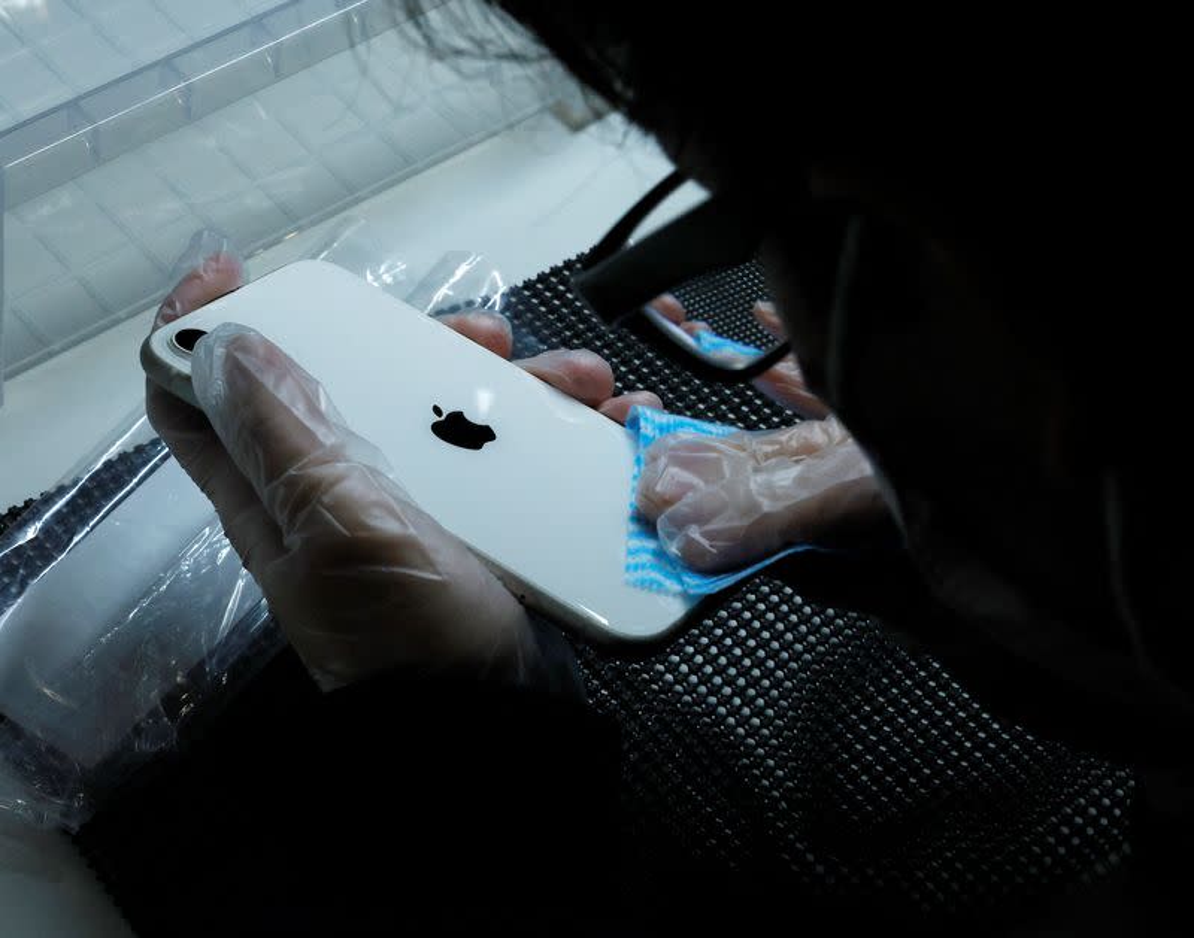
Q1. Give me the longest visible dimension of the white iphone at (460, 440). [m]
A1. 0.142 m

